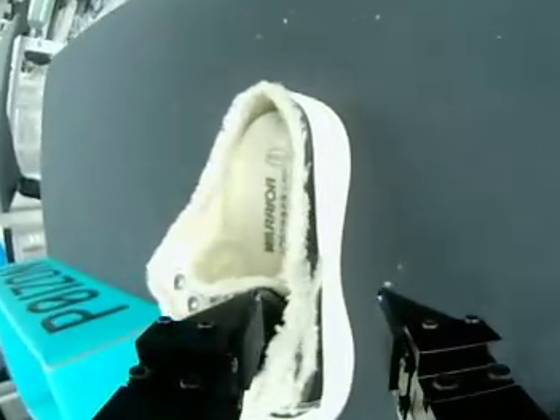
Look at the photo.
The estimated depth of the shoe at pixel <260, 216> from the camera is 0.220 metres.
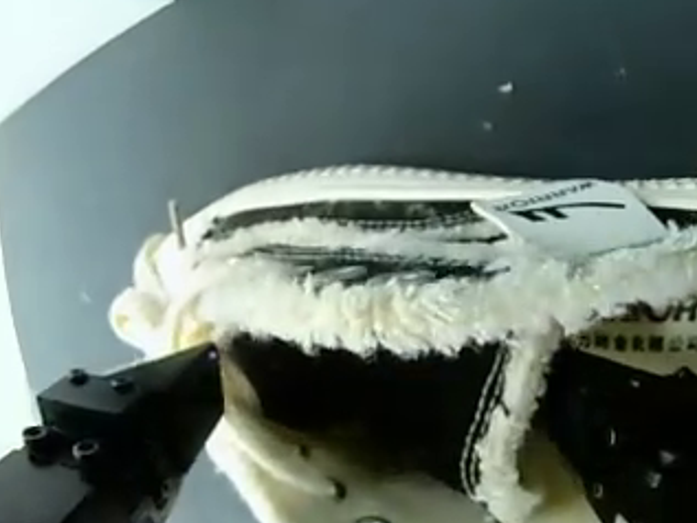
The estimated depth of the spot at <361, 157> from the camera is 0.172 metres.
